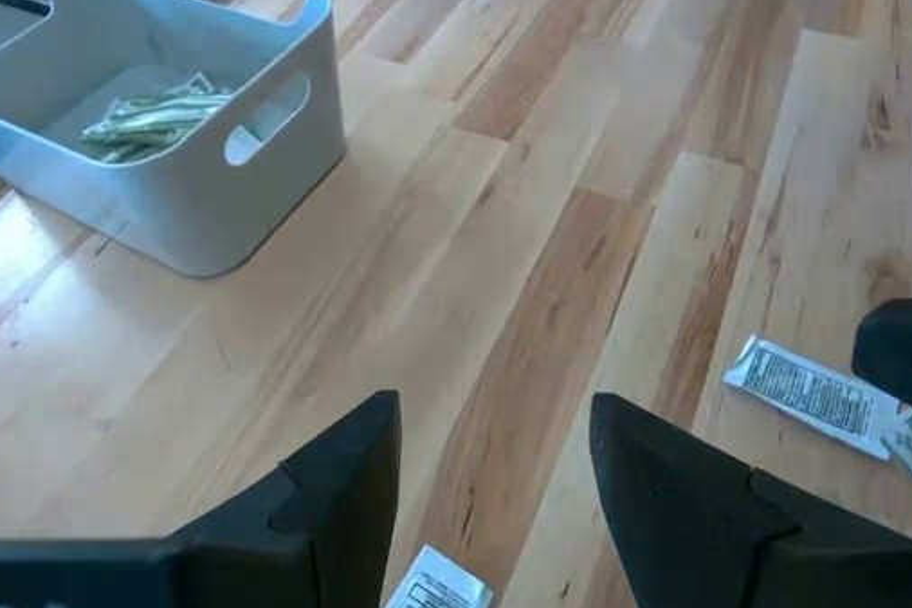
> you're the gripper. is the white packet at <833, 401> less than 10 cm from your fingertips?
no
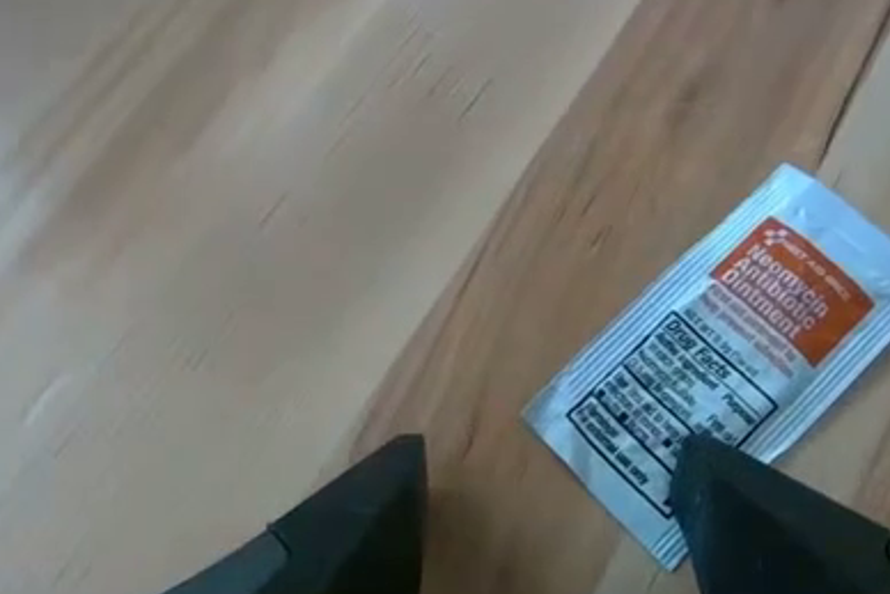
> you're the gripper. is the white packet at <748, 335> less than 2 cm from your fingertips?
no
